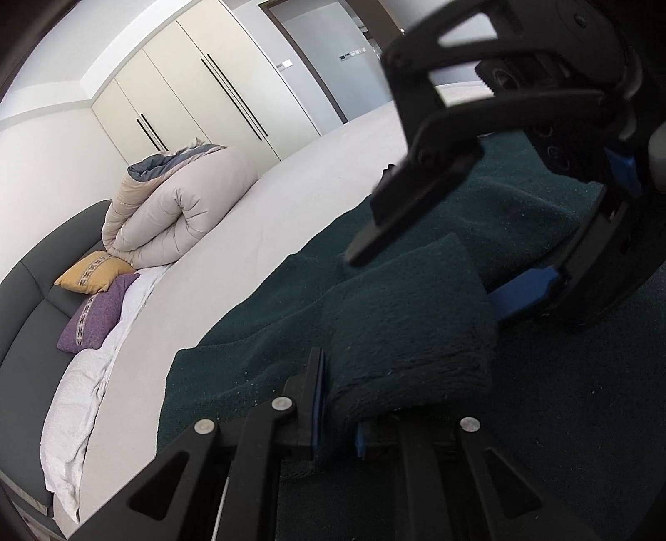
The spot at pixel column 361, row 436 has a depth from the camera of 0.07 m.
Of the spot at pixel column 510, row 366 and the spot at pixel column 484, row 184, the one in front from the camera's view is the spot at pixel column 510, row 366.
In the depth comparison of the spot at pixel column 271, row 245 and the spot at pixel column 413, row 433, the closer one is the spot at pixel column 413, row 433.
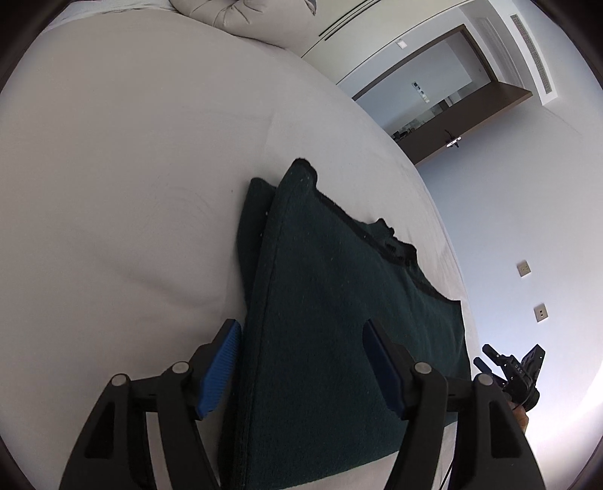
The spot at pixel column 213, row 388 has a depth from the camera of 0.07 m.
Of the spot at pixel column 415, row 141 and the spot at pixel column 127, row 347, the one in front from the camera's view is the spot at pixel column 127, row 347.
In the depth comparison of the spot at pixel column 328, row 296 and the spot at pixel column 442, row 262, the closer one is the spot at pixel column 328, row 296.
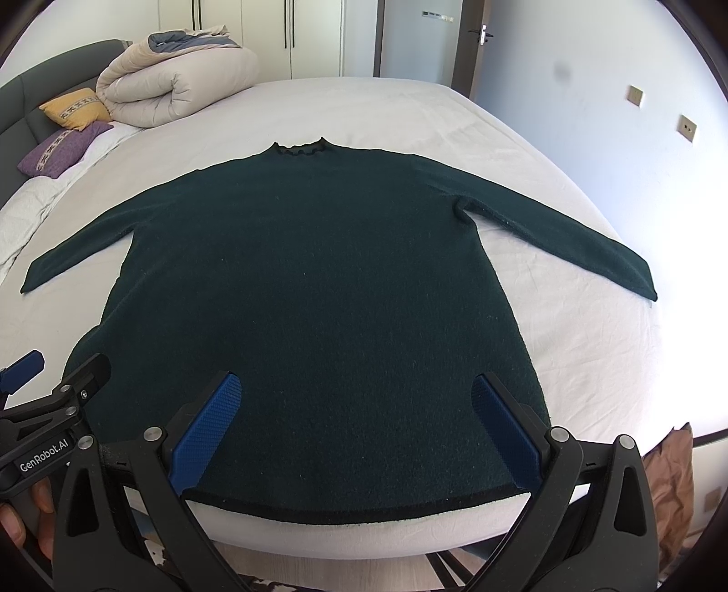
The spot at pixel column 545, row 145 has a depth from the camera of 1.15 m.
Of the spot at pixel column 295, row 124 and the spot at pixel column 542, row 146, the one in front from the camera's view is the spot at pixel column 295, row 124.
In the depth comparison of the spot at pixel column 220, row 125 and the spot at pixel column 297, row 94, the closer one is the spot at pixel column 220, row 125.
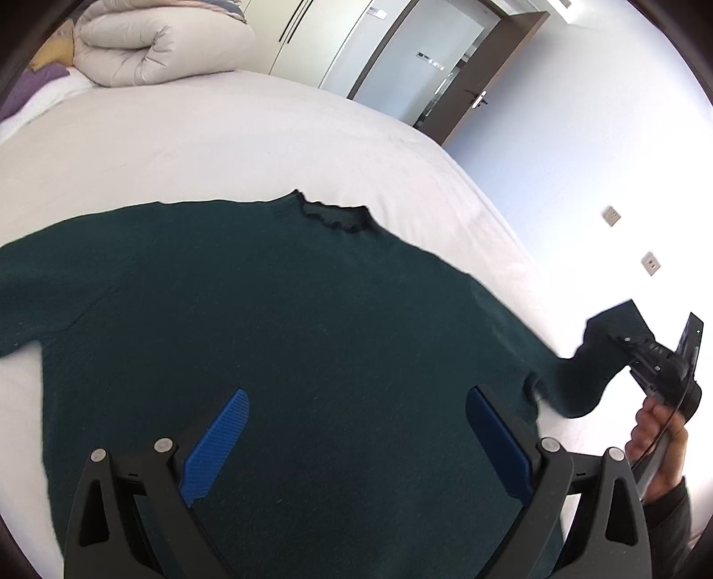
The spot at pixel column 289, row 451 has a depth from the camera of 0.15 m.
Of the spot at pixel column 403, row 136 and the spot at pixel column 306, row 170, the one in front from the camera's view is the spot at pixel column 306, row 170.
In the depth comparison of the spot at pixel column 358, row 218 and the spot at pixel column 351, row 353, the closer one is the spot at pixel column 351, row 353.
